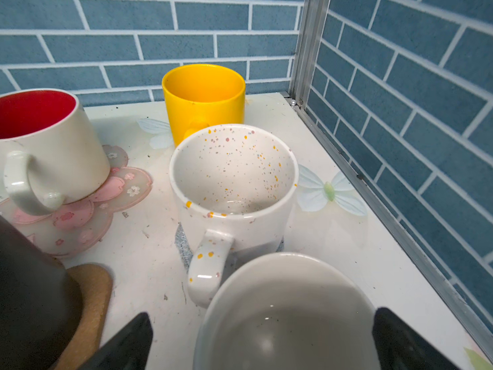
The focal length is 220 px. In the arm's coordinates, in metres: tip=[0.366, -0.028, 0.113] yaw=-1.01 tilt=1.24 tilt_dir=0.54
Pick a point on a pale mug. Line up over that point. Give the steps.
Pale mug: at (284, 358)
Going straight down, the gripper lands at: (248, 364)
Offset right in the image ≈ 0.027 m
Offset up in the image ≈ 0.005 m
Image right, in the arm's axes = (cos(yaw), sin(yaw)) = (cos(-1.01), sin(-1.01)) = (0.532, -0.847)
Image up, in the arm's axes = (-sin(yaw), cos(yaw)) = (0.847, 0.532)
Move = offset right × image right + offset up × image up = 0.027 × (0.532, -0.847) + 0.005 × (0.847, 0.532) = (0.019, -0.020) m
Target = tip + move = (0.366, -0.028) + (0.019, -0.020) = (0.385, -0.048) m
Length of the move = √(0.019² + (-0.020)²) = 0.028 m
Already lined up (within 0.02 m)? 0.028 ≥ 0.02, so no
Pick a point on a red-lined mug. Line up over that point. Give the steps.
Red-lined mug: at (35, 147)
Going straight down, the gripper lands at: (248, 364)
Offset right in the image ≈ -0.186 m
Offset up in the image ≈ 0.124 m
Image right, in the arm's axes = (cos(yaw), sin(yaw)) = (cos(-1.01), sin(-1.01)) = (0.532, -0.847)
Image up, in the arm's axes = (-sin(yaw), cos(yaw)) = (0.847, 0.532)
Move = offset right × image right + offset up × image up = -0.186 × (0.532, -0.847) + 0.124 × (0.847, 0.532) = (0.006, 0.224) m
Target = tip + move = (0.366, -0.028) + (0.006, 0.224) = (0.372, 0.196) m
Length of the move = √(0.006² + 0.224²) = 0.224 m
Already lined up (within 0.02 m)? 0.224 ≥ 0.02, so no
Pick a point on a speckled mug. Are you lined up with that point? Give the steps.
Speckled mug: at (234, 178)
Going straight down, the gripper lands at: (248, 364)
Offset right in the image ≈ -0.021 m
Offset up in the image ≈ 0.135 m
Image right, in the arm's axes = (cos(yaw), sin(yaw)) = (cos(-1.01), sin(-1.01)) = (0.532, -0.847)
Image up, in the arm's axes = (-sin(yaw), cos(yaw)) = (0.847, 0.532)
Move = offset right × image right + offset up × image up = -0.021 × (0.532, -0.847) + 0.135 × (0.847, 0.532) = (0.103, 0.090) m
Target = tip + move = (0.366, -0.028) + (0.103, 0.090) = (0.469, 0.062) m
Length of the move = √(0.103² + 0.090²) = 0.137 m
Lined up (within 0.02 m)? 0.137 ≥ 0.02, so no
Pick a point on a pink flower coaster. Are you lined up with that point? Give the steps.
Pink flower coaster: at (87, 212)
Going straight down, the gripper lands at: (248, 364)
Offset right in the image ≈ -0.174 m
Offset up in the image ≈ 0.119 m
Image right, in the arm's axes = (cos(yaw), sin(yaw)) = (cos(-1.01), sin(-1.01)) = (0.532, -0.847)
Image up, in the arm's axes = (-sin(yaw), cos(yaw)) = (0.847, 0.532)
Move = offset right × image right + offset up × image up = -0.174 × (0.532, -0.847) + 0.119 × (0.847, 0.532) = (0.008, 0.211) m
Target = tip + move = (0.366, -0.028) + (0.008, 0.211) = (0.374, 0.183) m
Length of the move = √(0.008² + 0.211²) = 0.211 m
Lined up (within 0.02 m)? 0.211 ≥ 0.02, so no
